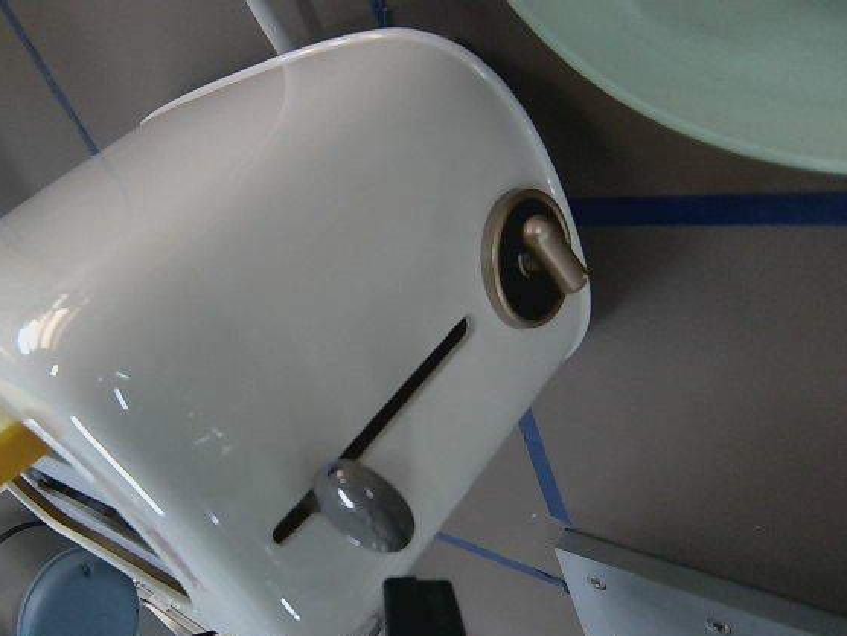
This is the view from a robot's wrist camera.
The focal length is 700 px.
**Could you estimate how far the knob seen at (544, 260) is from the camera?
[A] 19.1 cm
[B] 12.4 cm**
[A] 19.1 cm

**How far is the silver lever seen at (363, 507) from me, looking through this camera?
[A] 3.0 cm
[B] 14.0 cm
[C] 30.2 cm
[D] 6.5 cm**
[B] 14.0 cm

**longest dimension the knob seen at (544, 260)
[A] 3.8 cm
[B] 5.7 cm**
[A] 3.8 cm

